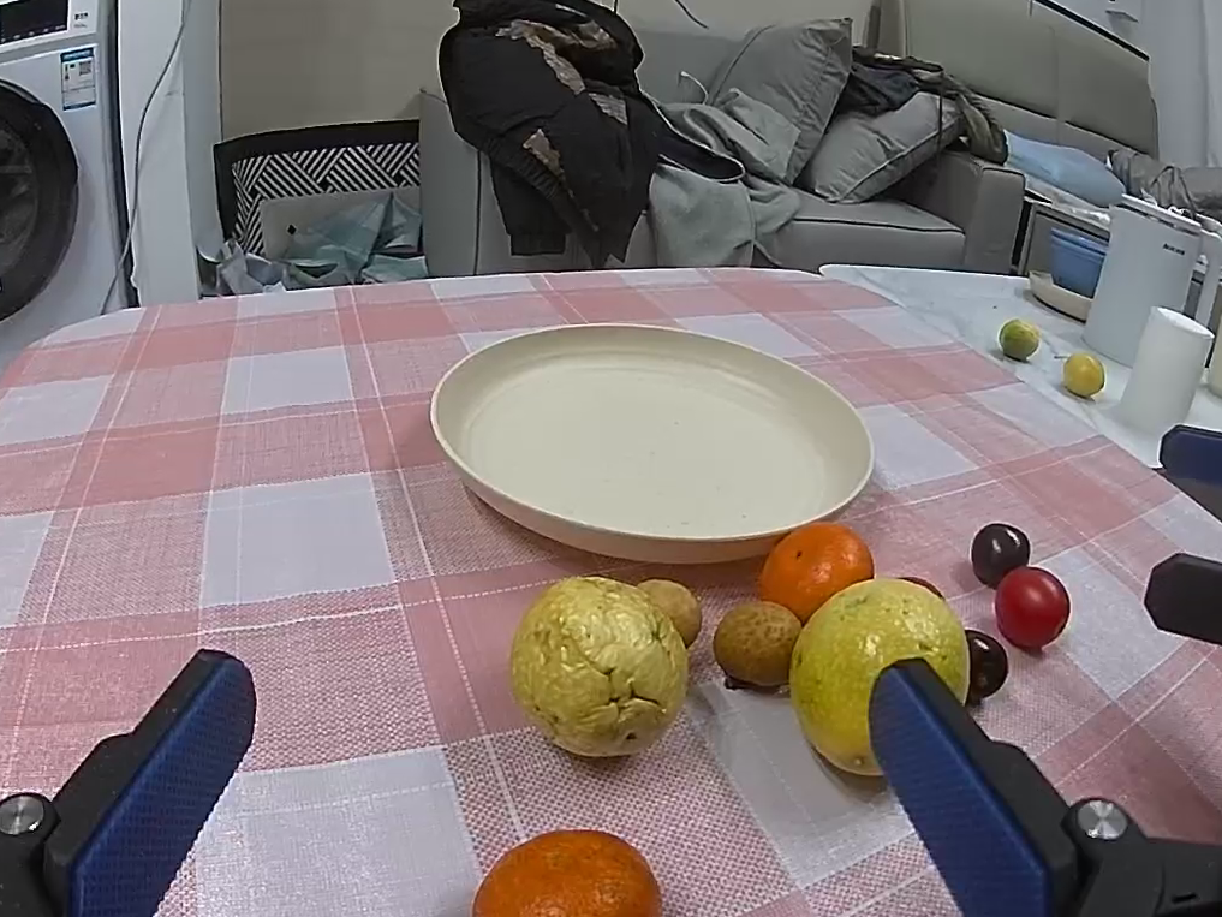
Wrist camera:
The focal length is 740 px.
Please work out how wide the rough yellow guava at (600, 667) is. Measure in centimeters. Around 4.6 cm across.
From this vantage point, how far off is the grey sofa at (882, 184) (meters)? Roughly 1.569 m.
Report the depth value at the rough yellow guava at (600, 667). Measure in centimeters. Depth: 17.1 cm.
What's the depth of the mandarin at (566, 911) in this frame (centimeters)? 12.0 cm from the camera.
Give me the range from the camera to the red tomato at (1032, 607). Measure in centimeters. Roughly 21.9 cm.
